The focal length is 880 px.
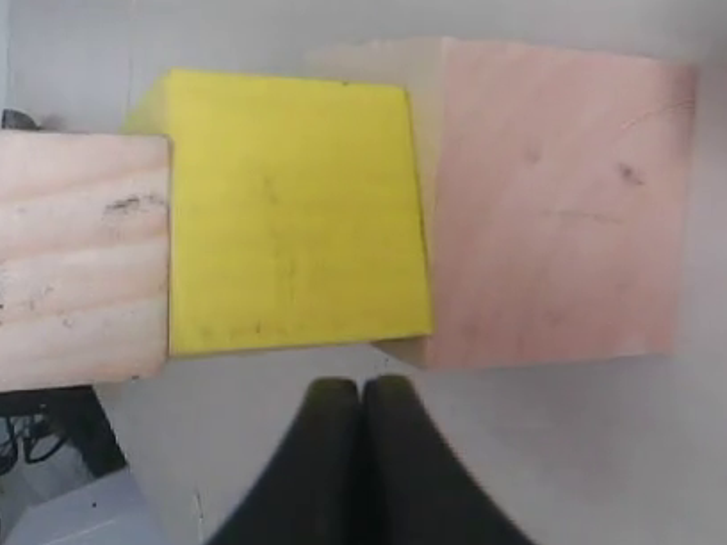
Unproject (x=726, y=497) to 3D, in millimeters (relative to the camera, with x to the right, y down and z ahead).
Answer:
(92, 57, 233)

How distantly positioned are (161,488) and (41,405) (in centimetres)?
56.3

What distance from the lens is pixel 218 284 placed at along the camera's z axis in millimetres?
188

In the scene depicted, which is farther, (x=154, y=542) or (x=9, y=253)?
(x=154, y=542)

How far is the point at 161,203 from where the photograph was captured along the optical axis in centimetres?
18.4

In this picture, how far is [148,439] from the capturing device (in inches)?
31.00

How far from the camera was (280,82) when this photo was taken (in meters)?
0.19

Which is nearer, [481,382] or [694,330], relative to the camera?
[694,330]

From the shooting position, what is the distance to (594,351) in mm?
233

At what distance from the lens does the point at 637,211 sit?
230mm

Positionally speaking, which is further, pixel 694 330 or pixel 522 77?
pixel 694 330

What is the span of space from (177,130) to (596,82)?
0.10 meters

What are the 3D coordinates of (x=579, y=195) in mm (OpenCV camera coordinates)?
(54, -20, 221)

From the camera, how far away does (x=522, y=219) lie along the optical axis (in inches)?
8.41

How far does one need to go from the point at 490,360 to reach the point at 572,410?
0.259 ft

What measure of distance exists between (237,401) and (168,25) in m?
0.33

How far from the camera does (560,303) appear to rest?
22.4cm

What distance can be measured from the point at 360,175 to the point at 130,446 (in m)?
0.71

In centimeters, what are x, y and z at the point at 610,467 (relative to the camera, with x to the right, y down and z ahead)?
(7.3, 5.8, 27.0)

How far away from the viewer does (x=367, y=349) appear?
1.348 ft

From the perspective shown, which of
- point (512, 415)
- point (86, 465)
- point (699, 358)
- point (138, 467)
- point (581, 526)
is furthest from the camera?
point (86, 465)

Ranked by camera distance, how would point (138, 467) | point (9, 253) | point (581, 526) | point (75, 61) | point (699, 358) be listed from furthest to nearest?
point (75, 61)
point (138, 467)
point (581, 526)
point (699, 358)
point (9, 253)

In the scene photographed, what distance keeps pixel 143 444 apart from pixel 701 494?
64.3 cm
